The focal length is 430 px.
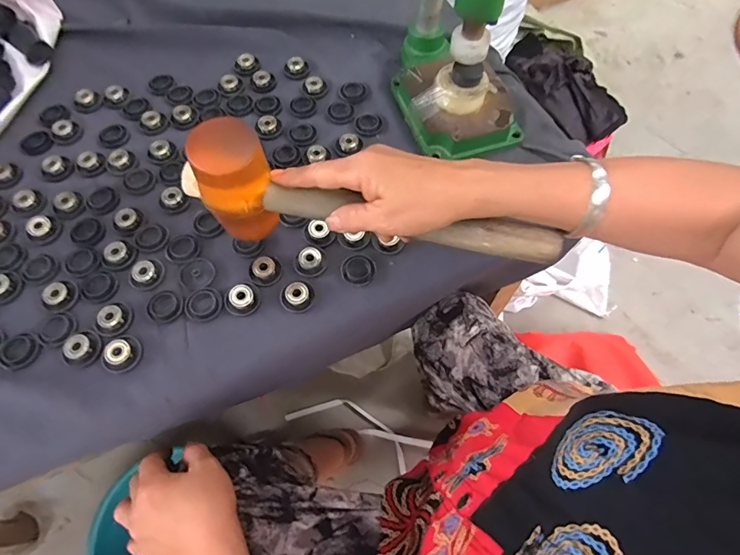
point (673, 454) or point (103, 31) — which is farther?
point (103, 31)

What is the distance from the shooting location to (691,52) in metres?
1.324

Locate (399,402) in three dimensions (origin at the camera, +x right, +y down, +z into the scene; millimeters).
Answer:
(58, 246, 841)

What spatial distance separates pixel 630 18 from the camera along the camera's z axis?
53.74 inches

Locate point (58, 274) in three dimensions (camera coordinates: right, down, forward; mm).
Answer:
(-306, -3, 422)

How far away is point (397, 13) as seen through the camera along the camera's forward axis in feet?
1.901

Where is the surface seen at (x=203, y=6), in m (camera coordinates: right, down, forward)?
(-0.232, -0.378, 0.597)

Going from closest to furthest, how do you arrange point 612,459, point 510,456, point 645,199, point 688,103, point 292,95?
point 612,459, point 645,199, point 510,456, point 292,95, point 688,103

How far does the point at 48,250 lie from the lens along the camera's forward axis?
0.437 meters

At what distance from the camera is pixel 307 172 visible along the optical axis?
1.057 ft

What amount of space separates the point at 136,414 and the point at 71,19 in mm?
561

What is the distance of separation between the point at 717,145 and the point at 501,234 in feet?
3.991

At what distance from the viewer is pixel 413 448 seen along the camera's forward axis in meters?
0.812

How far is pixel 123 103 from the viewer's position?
1.742 feet

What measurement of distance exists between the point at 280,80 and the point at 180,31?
165 millimetres

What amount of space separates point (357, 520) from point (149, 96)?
55.0 centimetres

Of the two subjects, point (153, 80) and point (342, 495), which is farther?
point (153, 80)

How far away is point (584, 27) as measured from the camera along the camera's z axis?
4.468 ft

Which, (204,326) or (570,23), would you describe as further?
(570,23)

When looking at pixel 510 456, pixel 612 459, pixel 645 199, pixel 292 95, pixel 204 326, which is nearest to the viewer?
pixel 612 459

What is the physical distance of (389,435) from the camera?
2.679 feet

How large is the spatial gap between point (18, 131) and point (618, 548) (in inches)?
27.08

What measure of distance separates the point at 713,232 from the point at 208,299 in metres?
0.411
